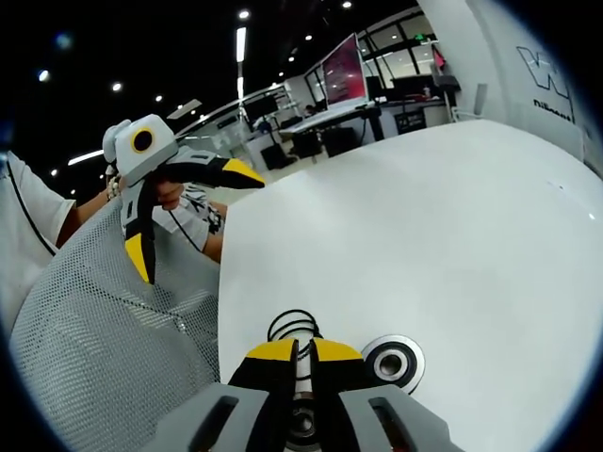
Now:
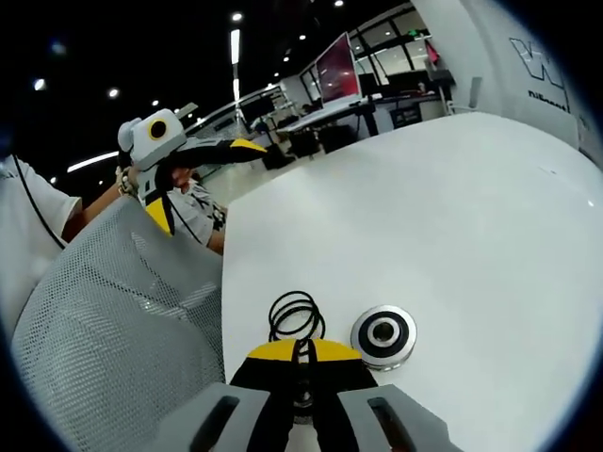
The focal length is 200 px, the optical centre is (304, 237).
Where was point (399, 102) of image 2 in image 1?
[405, 106]
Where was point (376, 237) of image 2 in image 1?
[383, 254]
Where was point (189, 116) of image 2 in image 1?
[192, 112]
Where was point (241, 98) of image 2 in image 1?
[245, 96]
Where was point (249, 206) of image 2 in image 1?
[248, 211]
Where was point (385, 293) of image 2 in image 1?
[392, 317]
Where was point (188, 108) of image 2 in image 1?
[191, 105]
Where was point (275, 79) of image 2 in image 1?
[280, 79]
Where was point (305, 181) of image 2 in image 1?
[308, 186]
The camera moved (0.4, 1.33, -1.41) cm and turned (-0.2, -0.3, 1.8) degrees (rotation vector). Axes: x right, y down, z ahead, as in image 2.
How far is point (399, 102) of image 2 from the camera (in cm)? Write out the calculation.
In image 1: (405, 106)
Lens distortion: too large to triangulate
Estimated depth ≈ 124.2 cm
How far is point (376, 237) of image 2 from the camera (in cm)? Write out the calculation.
In image 1: (383, 254)
Lens distortion: small
Corrected for the turn = (383, 254) rotated by (0.2, 0.3, -1.8) degrees = (385, 251)
Shift in y = 251 - 237 = 14 px
Pixels from centre = 251 - 237 = 14 px
Depth = (focal length · move down - pixels from centre · move ahead) / shift = (200 · 1.33 - 14 · (-1.41)) / 14 = (266 - (-19.74)) / 14 = 285.74 / 14 = 20.4 cm
